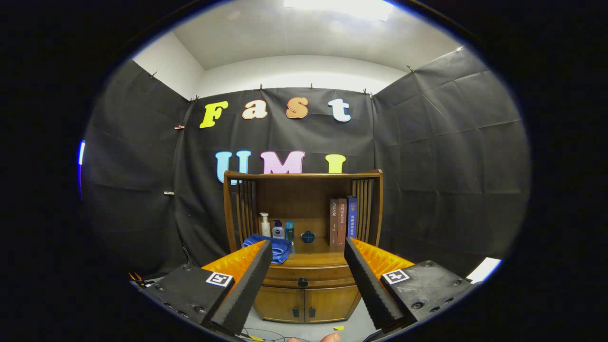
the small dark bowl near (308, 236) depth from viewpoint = 71 centimeters
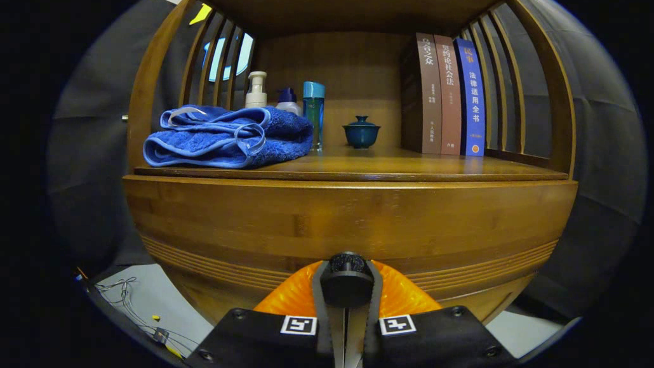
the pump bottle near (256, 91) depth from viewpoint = 35 centimeters
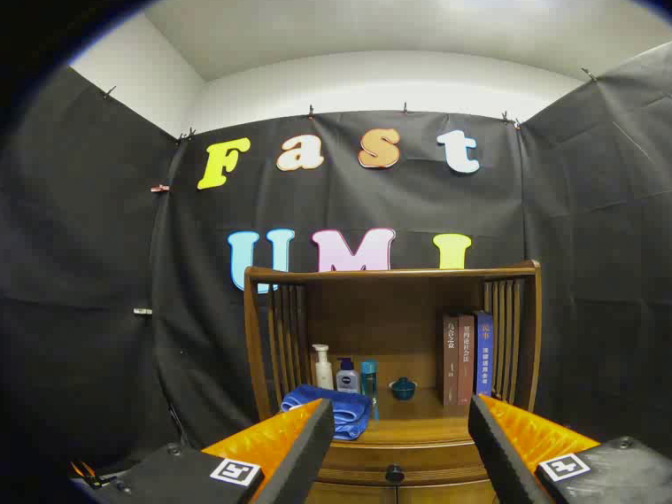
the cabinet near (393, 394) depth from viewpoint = 71 centimeters
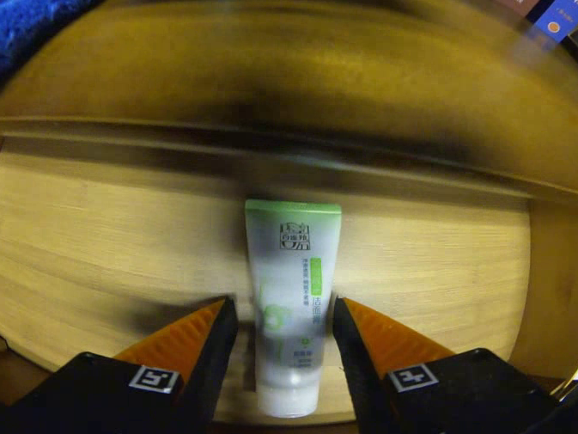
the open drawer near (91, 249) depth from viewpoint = 15 centimeters
